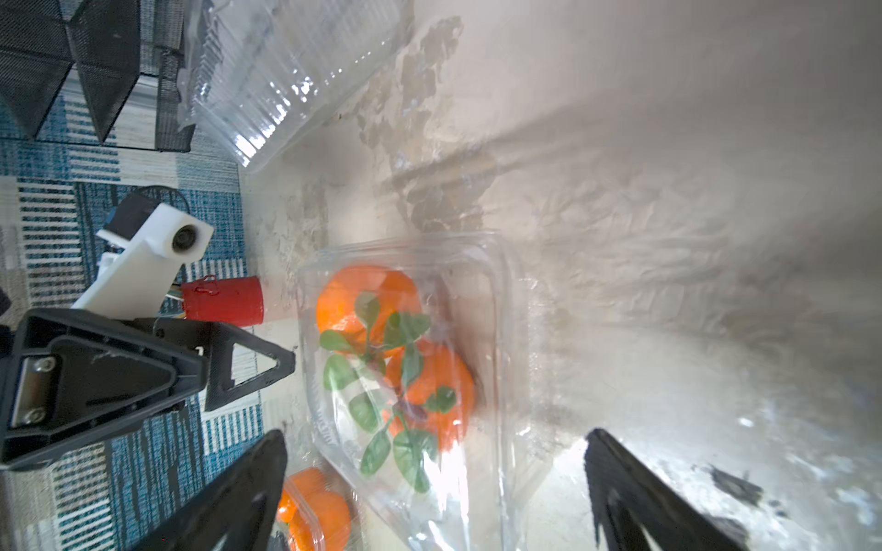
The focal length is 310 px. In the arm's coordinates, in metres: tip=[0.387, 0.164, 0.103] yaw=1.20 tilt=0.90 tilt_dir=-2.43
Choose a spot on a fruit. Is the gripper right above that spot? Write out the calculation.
Fruit: at (457, 389)
Going straight down, the gripper lands at: (567, 373)
Gap right in the image ≈ -0.053 m
Gap up in the image ≈ -0.020 m
Image right, in the arm's axes = (cos(yaw), sin(yaw)) = (cos(1.20), sin(1.20)) = (0.362, 0.932)
Image up, in the arm's axes = (-sin(yaw), cos(yaw)) = (-0.932, 0.362)
Move = gap right × image right + gap up × image up = -0.053 × (0.362, 0.932) + (-0.020) × (-0.932, 0.362) = (-0.001, -0.057) m
Target = tip + move = (0.387, 0.164) + (-0.001, -0.057) = (0.386, 0.107) m
Length of the move = √((-0.001)² + (-0.057)²) = 0.057 m
Lined up (within 0.02 m)? 0.057 ≥ 0.02, so no
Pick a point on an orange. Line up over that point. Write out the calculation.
Orange: at (329, 506)
Going straight down, the gripper lands at: (567, 373)
Gap right in the image ≈ -0.248 m
Gap up in the image ≈ -0.211 m
Image right, in the arm's axes = (cos(yaw), sin(yaw)) = (cos(1.20), sin(1.20)) = (0.362, 0.932)
Image up, in the arm's axes = (-sin(yaw), cos(yaw)) = (-0.932, 0.362)
Move = gap right × image right + gap up × image up = -0.248 × (0.362, 0.932) + (-0.211) × (-0.932, 0.362) = (0.107, -0.308) m
Target = tip + move = (0.387, 0.164) + (0.107, -0.308) = (0.494, -0.144) m
Length of the move = √(0.107² + (-0.308)²) = 0.326 m
Lined up before moving (within 0.02 m)? 0.326 ≥ 0.02, so no
